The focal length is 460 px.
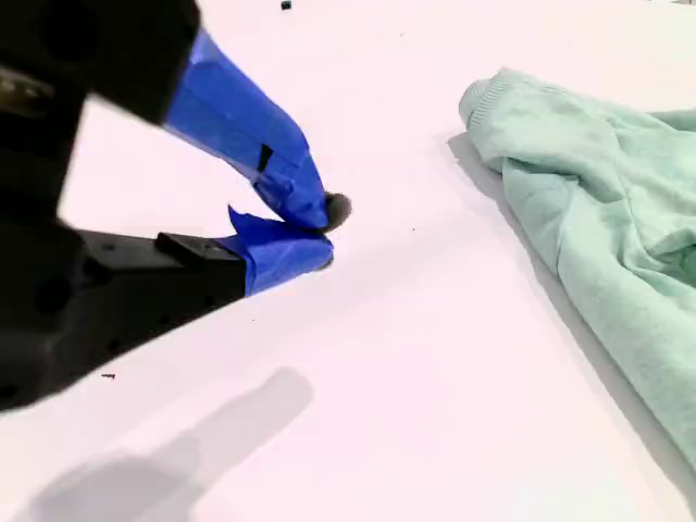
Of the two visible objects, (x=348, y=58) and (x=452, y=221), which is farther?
(x=348, y=58)

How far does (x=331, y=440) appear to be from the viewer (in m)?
0.162

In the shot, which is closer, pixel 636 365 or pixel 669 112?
pixel 636 365

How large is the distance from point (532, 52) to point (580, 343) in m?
0.336

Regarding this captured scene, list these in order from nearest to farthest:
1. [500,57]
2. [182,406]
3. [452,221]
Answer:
[182,406] → [452,221] → [500,57]

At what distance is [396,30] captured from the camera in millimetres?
462

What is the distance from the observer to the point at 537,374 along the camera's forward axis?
18.4 cm

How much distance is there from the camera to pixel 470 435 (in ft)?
0.546

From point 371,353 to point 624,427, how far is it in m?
0.095

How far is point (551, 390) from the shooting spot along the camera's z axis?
18.0cm

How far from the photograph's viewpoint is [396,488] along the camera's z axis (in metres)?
0.153

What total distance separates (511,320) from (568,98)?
0.521 ft

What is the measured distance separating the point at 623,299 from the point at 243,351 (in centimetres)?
15.2

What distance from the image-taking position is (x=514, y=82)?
0.930 feet

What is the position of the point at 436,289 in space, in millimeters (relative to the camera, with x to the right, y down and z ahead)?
(29, 19, 213)

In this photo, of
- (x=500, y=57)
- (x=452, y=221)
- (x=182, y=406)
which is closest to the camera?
(x=182, y=406)

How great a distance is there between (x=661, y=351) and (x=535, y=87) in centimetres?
18.4

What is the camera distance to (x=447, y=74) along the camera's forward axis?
39.4 centimetres

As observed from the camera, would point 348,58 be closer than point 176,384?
No

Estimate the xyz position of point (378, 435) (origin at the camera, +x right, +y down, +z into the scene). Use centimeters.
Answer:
(0.2, 7.1, 16.5)

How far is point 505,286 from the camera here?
21.4cm

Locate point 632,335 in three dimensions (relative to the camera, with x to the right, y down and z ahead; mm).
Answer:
(99, 35, 181)

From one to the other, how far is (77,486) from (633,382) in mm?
195
